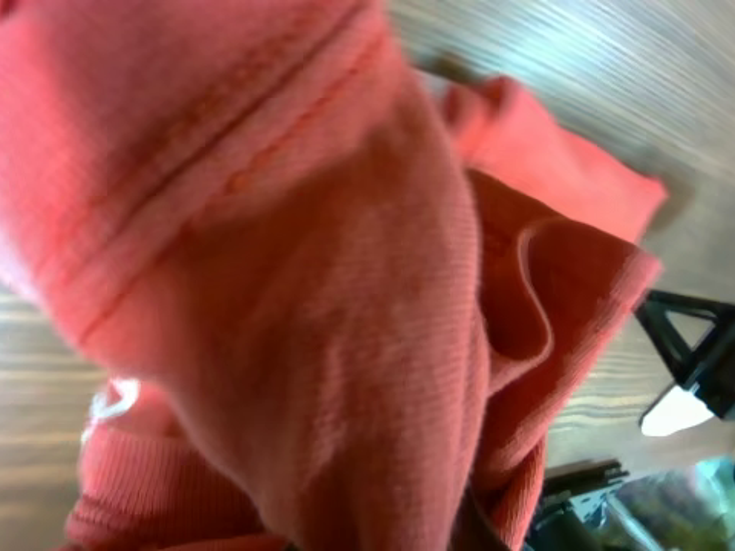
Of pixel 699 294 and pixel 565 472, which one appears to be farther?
pixel 565 472

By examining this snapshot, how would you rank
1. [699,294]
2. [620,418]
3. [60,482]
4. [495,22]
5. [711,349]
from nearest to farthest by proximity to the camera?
1. [495,22]
2. [60,482]
3. [711,349]
4. [699,294]
5. [620,418]

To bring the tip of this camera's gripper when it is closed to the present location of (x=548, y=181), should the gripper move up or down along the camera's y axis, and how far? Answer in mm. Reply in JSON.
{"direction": "up", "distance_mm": 85}

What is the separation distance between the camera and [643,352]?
0.449 metres

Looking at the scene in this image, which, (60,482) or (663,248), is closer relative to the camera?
(60,482)

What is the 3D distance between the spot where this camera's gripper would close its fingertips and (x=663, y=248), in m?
0.350

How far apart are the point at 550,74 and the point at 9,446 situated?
0.308 m

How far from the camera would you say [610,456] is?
0.573 m

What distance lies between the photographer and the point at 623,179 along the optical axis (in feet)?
0.968

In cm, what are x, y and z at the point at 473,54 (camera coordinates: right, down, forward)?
(4.7, -9.7, 21.4)

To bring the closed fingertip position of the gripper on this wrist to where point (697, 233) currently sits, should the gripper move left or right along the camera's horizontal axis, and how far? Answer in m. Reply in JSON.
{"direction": "right", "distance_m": 0.252}

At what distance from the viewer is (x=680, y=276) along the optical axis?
394 millimetres

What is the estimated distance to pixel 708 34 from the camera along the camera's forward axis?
0.259 metres

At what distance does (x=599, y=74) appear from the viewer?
9.68 inches

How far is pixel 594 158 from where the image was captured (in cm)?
27.5

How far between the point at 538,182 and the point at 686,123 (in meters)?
0.119

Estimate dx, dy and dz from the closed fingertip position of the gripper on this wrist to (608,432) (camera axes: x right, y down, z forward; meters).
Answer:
(0.260, 0.139, 0.432)

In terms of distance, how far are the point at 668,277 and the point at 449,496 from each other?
0.392 meters

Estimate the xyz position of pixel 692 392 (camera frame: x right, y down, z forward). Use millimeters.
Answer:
(213, 77, 308)

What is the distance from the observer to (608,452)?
1.848ft

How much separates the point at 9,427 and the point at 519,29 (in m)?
0.289

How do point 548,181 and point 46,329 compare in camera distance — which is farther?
point 548,181

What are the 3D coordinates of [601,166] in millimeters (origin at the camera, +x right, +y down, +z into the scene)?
(137, -64, 281)

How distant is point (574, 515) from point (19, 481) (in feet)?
1.642

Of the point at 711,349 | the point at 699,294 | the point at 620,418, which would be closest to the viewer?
the point at 711,349

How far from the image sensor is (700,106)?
288mm

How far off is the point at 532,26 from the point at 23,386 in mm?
273
